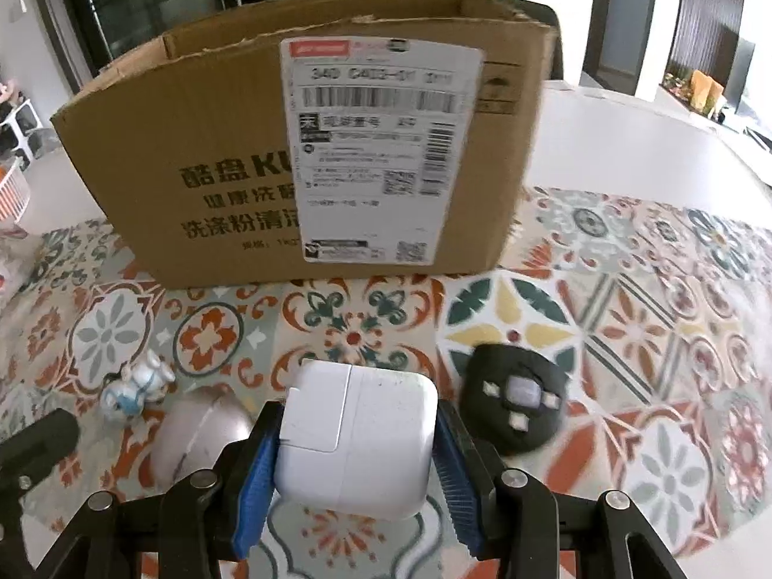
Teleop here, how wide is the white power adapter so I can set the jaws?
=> roughly 4.3 centimetres
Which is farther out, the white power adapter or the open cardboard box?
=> the open cardboard box
